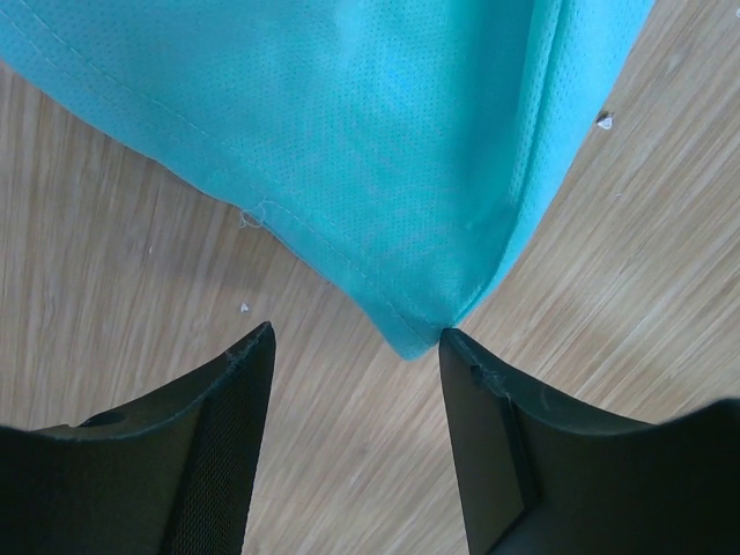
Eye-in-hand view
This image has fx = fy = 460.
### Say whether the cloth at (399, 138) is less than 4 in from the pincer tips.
Yes

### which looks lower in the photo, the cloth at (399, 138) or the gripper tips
The gripper tips

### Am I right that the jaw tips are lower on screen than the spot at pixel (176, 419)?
No

